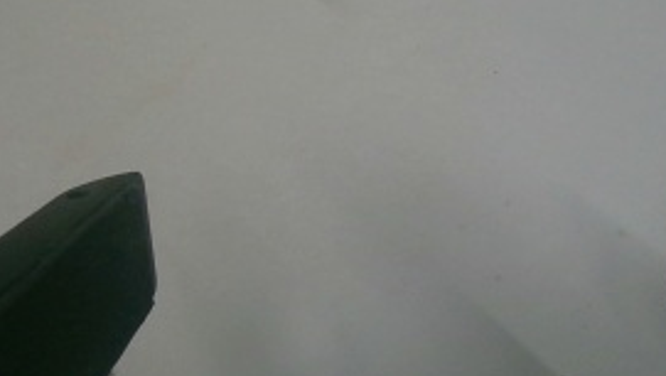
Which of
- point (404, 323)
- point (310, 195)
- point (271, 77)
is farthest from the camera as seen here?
point (271, 77)

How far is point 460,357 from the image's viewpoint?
12.5 cm

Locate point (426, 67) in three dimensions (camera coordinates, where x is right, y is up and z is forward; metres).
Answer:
(0.031, 0.040, 0.176)

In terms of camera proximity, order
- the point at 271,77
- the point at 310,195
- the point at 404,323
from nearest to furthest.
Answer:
the point at 404,323 → the point at 310,195 → the point at 271,77

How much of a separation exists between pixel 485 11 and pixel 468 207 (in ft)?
0.276

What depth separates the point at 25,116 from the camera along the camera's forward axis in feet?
0.576

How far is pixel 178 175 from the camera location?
0.158 metres

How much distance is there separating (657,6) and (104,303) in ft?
0.662

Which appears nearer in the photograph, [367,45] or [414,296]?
[414,296]

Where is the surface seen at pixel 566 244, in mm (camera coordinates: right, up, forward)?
(61, -15, 138)

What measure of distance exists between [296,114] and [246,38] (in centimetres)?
4.2

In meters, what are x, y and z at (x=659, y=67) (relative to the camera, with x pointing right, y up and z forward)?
(0.107, 0.040, 0.169)

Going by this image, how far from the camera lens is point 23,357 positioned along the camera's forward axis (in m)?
0.061

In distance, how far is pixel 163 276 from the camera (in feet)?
0.463

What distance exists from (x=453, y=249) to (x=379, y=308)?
0.025 meters

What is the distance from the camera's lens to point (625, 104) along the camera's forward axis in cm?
16.1

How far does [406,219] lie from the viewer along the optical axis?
0.145 meters

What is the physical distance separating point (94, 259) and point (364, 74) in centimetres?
12.1

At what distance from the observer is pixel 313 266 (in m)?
0.140

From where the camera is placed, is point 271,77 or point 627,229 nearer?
point 627,229

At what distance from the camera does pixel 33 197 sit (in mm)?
157

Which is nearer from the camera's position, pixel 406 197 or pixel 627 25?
pixel 406 197
